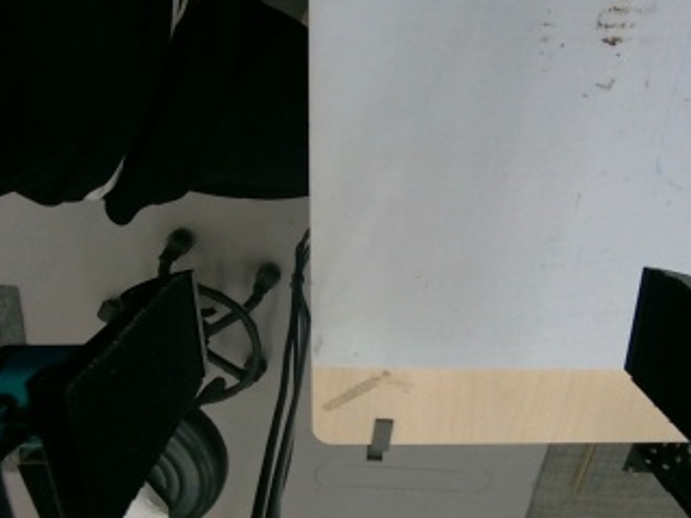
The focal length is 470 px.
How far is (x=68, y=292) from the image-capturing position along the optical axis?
1.15 metres

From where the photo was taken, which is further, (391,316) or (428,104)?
(391,316)

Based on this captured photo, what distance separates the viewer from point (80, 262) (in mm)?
1120

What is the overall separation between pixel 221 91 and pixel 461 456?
1.21 metres

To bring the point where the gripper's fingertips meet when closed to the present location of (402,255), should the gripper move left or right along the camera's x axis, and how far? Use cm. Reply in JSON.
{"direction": "right", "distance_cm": 3.7}

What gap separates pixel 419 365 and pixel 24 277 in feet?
3.52

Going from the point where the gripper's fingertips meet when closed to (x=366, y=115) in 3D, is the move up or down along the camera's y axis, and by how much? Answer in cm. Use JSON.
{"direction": "up", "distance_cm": 12.0}

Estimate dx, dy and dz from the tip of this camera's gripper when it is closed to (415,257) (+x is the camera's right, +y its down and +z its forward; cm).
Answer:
(4.9, -0.7, 30.2)

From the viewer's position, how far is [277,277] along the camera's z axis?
1.11 m

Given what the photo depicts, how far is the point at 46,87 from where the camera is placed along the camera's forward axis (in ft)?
1.08

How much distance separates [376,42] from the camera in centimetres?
35.5

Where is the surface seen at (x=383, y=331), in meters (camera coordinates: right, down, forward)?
(0.036, 0.068, 0.442)

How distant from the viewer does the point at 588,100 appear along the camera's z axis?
36.8 cm

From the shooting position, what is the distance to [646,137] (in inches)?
14.82

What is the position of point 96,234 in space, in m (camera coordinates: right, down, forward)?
(-0.571, -0.057, 1.095)

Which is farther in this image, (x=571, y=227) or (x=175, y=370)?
(x=571, y=227)

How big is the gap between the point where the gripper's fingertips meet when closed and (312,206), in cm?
29.2

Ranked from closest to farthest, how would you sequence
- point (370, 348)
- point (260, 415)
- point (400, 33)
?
1. point (400, 33)
2. point (370, 348)
3. point (260, 415)

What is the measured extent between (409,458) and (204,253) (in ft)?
2.61

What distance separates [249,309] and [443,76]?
0.80 meters

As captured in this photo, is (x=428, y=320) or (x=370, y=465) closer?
(x=428, y=320)

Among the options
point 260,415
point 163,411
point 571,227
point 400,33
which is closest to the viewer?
point 163,411

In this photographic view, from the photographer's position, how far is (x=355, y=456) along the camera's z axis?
4.291 ft

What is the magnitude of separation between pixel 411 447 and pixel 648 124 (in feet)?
3.69

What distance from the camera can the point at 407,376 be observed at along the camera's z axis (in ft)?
1.58

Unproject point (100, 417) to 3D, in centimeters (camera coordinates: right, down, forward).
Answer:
(-3.4, 2.2, 6.7)

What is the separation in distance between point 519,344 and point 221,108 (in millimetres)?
360
